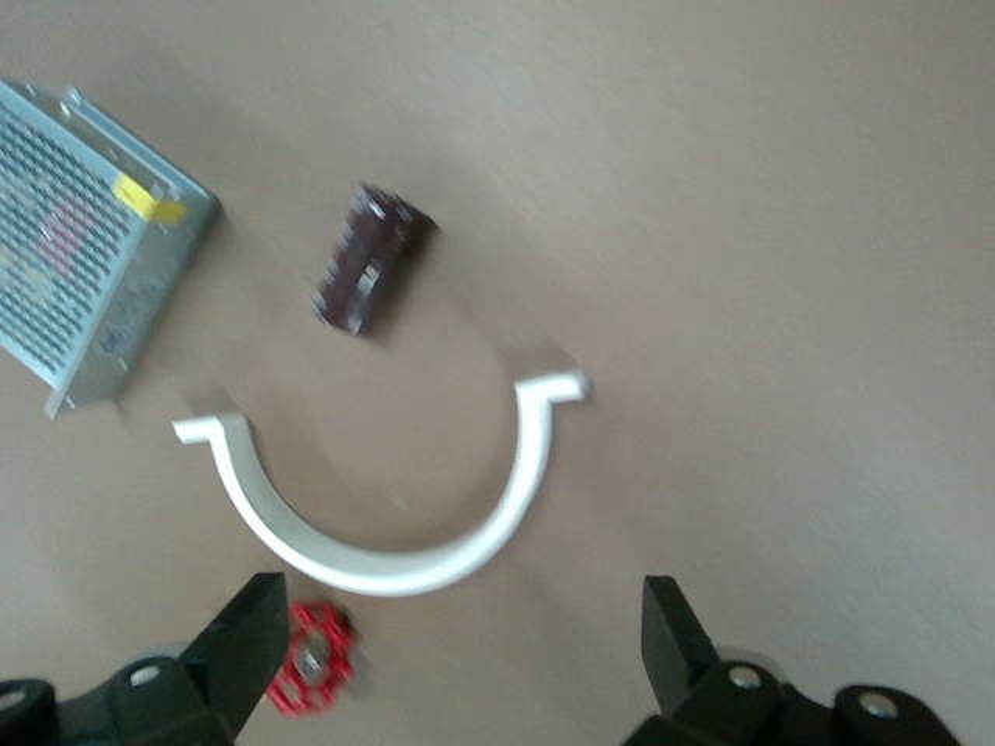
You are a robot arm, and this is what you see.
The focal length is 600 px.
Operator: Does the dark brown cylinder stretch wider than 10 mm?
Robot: yes
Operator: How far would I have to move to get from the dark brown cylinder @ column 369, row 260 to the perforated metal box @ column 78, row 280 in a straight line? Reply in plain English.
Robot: Estimated: 141 mm.
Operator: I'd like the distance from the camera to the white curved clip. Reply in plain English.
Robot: 292 mm, roughly.
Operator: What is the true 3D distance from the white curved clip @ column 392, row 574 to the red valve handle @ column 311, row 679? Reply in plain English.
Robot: Straight line: 63 mm.
